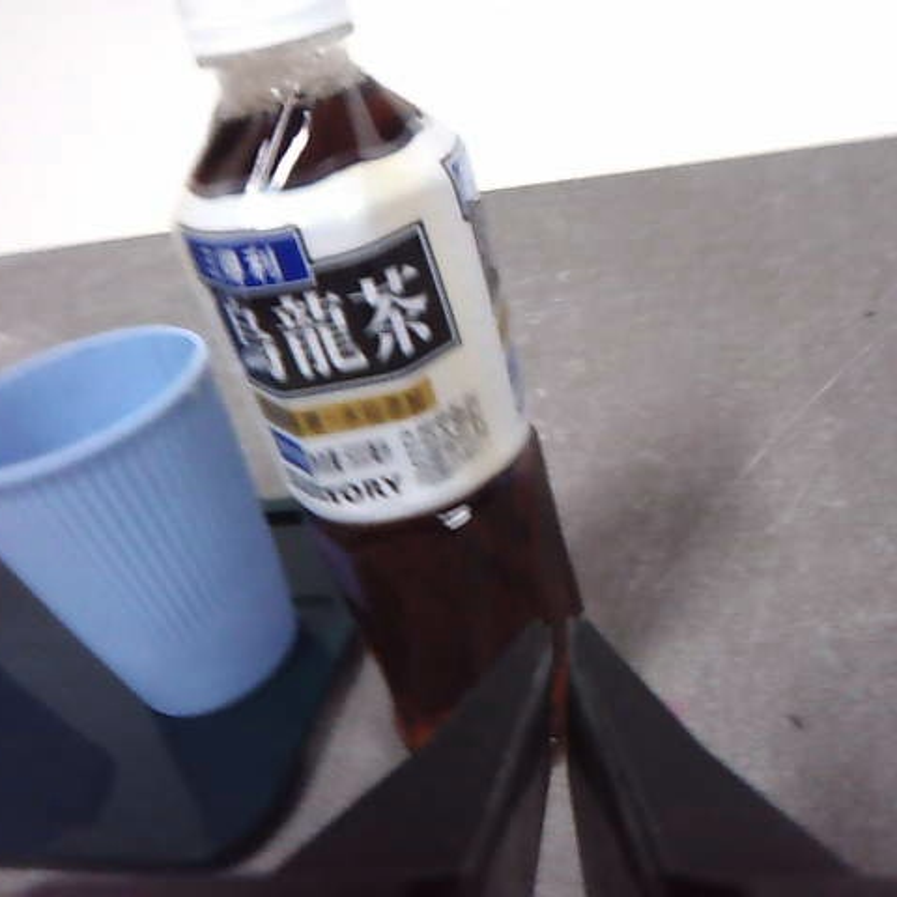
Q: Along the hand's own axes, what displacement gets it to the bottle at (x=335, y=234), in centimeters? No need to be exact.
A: left: 4; up: 5; forward: 6
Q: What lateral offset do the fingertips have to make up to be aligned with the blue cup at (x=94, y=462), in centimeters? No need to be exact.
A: left: 12
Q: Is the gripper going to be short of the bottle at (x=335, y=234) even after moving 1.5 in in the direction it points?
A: yep
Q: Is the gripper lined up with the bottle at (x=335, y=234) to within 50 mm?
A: nope
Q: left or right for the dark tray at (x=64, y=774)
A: left
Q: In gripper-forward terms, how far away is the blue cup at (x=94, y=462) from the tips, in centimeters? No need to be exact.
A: 10
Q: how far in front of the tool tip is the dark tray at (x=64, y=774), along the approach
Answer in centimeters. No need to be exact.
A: 10
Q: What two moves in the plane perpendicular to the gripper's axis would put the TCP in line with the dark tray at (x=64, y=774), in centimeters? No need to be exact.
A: left: 15; down: 12
